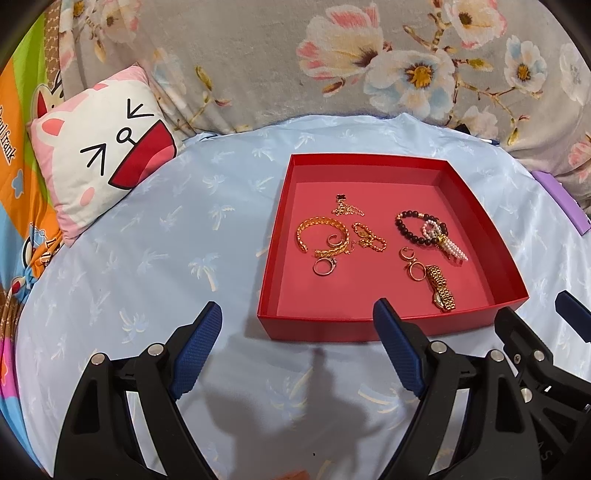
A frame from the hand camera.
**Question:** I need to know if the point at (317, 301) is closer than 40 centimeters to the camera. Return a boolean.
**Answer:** true

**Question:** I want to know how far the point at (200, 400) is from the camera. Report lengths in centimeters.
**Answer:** 14.1

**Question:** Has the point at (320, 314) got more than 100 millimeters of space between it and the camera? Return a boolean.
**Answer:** true

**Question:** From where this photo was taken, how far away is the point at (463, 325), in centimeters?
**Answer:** 14.7

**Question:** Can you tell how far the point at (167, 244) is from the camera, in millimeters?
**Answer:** 271

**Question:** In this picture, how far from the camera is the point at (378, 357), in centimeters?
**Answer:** 15.9

